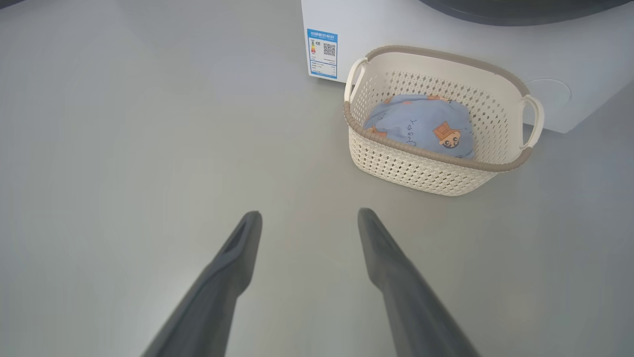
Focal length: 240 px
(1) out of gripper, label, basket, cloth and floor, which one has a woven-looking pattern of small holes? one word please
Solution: basket
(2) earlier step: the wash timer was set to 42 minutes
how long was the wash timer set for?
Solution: 42 minutes
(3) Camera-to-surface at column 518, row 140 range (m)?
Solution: Approx. 0.364 meters.
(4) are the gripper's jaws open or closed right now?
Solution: the gripper's jaws are open.
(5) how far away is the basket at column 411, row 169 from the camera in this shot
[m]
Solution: Approx. 0.387 meters.
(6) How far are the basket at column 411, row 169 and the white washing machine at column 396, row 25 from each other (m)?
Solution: Approx. 0.250 meters.
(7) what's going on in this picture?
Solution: a gripper is held over a plain grey floor, with a cream laundry basket holding a blue printed cloth next to a white appliance.
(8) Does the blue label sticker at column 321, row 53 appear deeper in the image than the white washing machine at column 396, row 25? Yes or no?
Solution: Yes.
